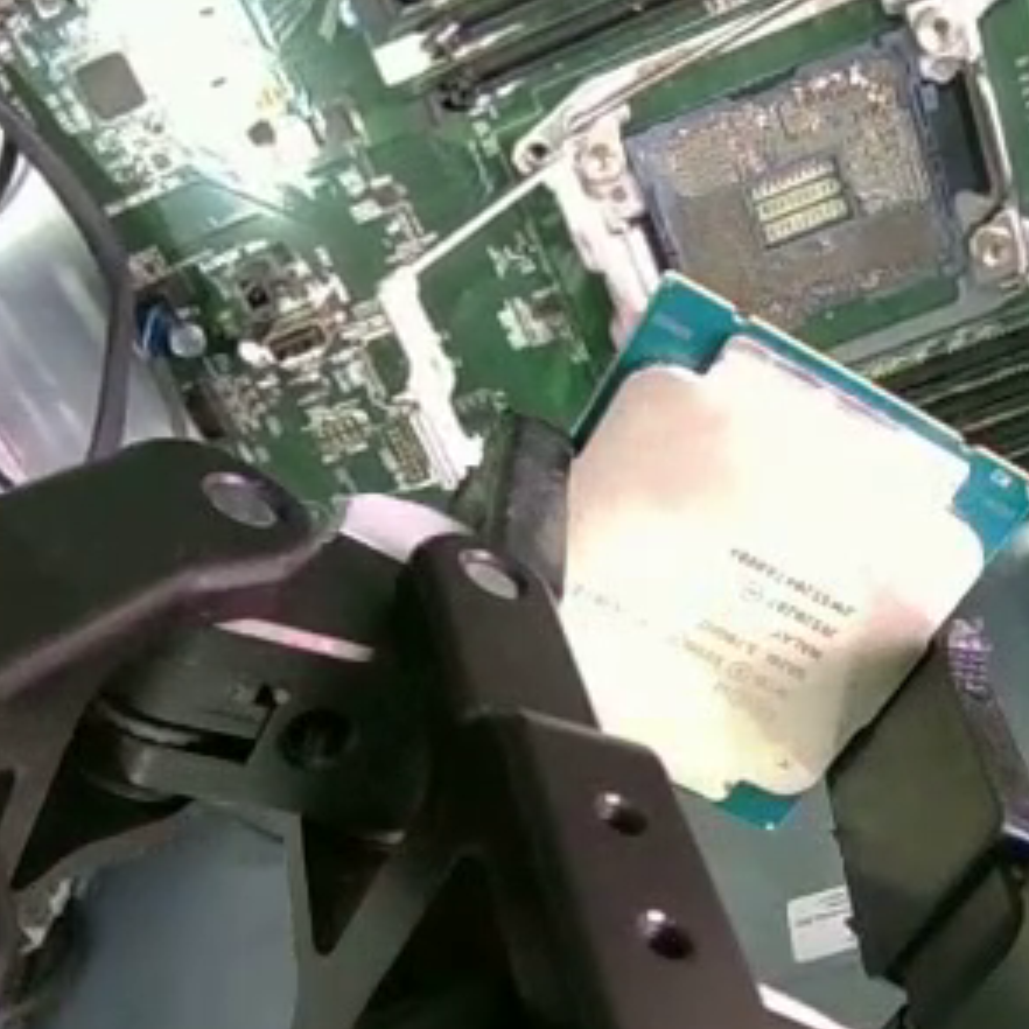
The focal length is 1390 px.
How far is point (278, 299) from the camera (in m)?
0.30
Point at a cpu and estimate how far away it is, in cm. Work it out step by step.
Pixel: (778, 568)
Endpoints: (572, 466), (915, 663)
Size in the image = √((915 - 572)² + (663 - 466)²) = 396 px
Real size ≈ 4.3 cm
Depth = focal length · real size / size in the image = 1390 · 4.3 / 396 = 15.1 cm
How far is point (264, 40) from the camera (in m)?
0.27
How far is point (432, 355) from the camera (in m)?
0.30
